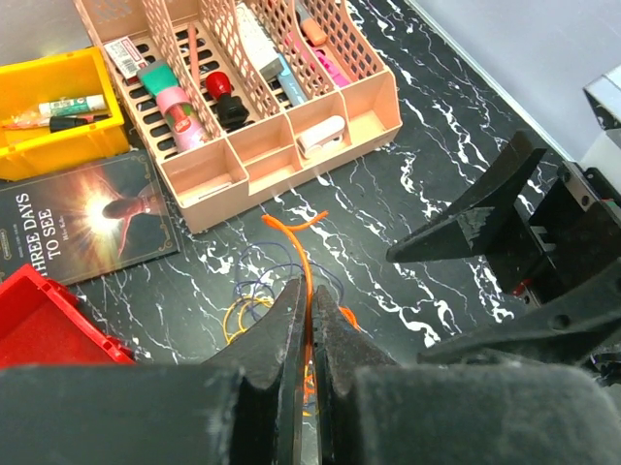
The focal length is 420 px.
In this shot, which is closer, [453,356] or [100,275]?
[453,356]

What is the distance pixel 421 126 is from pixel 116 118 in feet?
1.411

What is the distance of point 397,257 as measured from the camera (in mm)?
298

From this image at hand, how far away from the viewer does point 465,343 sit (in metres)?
0.233

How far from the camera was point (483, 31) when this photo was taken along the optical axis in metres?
0.701

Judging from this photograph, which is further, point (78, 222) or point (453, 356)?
point (78, 222)

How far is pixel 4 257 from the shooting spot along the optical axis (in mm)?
494

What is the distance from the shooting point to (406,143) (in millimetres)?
634

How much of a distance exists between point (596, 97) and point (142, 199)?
49.0 centimetres

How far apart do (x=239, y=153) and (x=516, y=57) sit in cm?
48.8

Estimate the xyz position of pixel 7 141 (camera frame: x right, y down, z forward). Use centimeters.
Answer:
(-39.3, -11.7, 54.2)

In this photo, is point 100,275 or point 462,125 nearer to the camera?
point 100,275

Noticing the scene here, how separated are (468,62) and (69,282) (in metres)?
0.686

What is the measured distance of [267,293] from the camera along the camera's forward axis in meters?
0.528

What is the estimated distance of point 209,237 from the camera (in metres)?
0.545

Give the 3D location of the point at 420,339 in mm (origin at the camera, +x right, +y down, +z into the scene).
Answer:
(142, 138, 536)

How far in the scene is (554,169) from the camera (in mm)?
655
